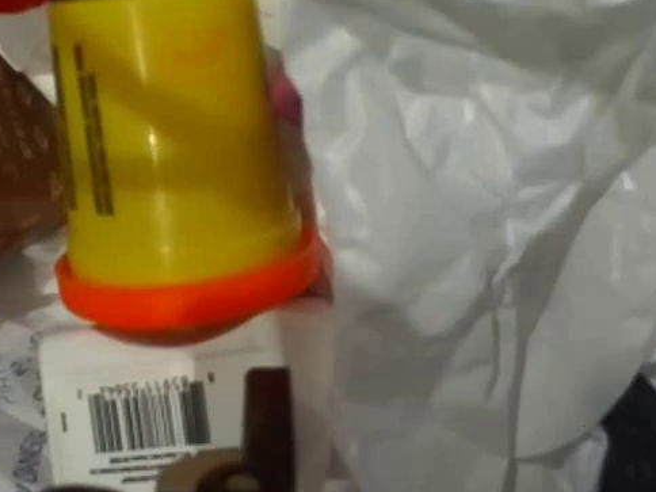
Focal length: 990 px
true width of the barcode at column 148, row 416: 1.3 cm
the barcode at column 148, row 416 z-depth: 18.9 cm
